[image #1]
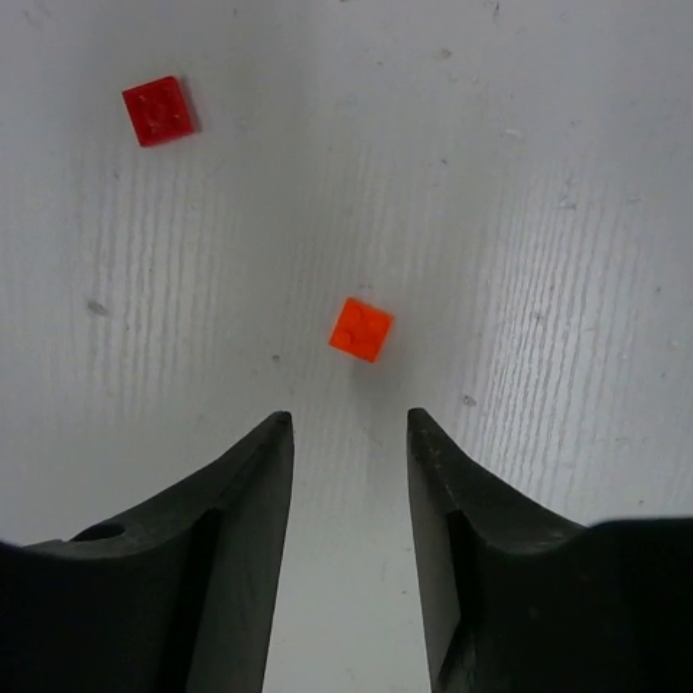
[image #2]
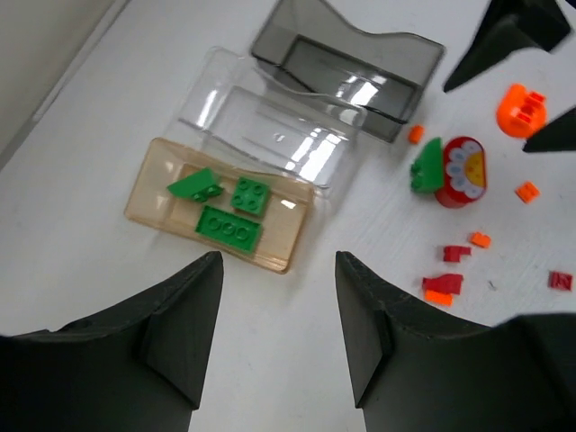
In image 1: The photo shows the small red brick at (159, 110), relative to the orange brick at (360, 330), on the left.
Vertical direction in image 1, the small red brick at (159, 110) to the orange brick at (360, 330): down.
